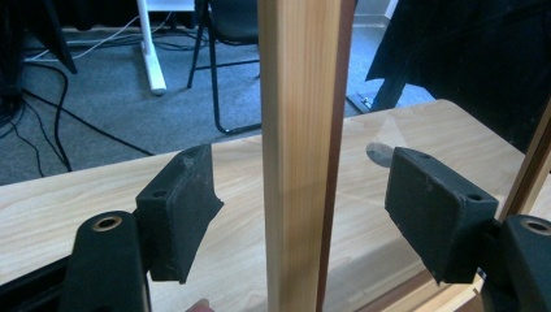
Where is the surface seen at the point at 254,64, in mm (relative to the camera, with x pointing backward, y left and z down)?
(-1654, 118, -536)

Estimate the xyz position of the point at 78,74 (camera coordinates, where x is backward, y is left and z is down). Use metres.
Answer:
(-1.349, 0.946, -0.391)

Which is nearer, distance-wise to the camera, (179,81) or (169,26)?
(179,81)

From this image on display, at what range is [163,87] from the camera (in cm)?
131.7

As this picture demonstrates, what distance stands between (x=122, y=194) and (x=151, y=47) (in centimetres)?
142.5

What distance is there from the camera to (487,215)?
6.9cm

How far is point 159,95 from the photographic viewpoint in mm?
1334

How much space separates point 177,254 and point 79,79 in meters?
1.583

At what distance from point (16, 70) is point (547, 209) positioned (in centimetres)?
167.8

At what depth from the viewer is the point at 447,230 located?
0.073 m

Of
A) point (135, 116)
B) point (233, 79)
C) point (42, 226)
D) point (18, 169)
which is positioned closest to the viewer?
point (42, 226)

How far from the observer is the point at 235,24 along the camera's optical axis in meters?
0.994

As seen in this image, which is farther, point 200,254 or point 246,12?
point 246,12

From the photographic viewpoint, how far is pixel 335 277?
26.2 cm

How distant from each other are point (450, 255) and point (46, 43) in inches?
61.65

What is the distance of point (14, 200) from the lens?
0.863 ft

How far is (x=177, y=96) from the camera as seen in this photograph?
1.350 meters
